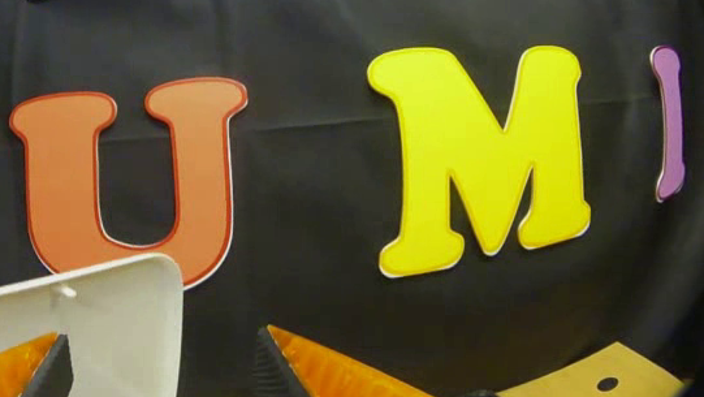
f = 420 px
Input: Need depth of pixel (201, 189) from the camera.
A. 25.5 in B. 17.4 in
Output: B.
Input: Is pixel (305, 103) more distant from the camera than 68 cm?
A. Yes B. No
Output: B.
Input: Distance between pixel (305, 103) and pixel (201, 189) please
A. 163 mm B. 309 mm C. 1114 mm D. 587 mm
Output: A.
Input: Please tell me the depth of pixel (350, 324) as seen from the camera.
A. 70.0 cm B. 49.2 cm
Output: B.
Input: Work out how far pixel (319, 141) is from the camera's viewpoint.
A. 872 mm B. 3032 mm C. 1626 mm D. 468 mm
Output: D.
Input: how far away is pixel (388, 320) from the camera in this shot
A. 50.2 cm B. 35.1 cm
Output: A.
